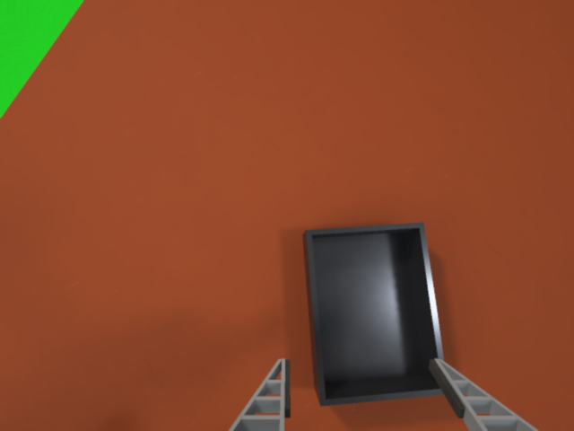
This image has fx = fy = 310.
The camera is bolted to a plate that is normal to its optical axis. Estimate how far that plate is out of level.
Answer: Around 10 deg
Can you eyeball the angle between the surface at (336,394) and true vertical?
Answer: Around 2 deg
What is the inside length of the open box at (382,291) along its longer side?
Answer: Around 12.2 centimeters
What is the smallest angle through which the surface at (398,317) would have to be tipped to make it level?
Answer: Around 0 deg
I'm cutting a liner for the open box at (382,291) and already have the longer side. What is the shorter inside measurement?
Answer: Around 8.9 centimeters
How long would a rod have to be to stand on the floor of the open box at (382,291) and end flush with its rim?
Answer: Around 3.0 centimeters
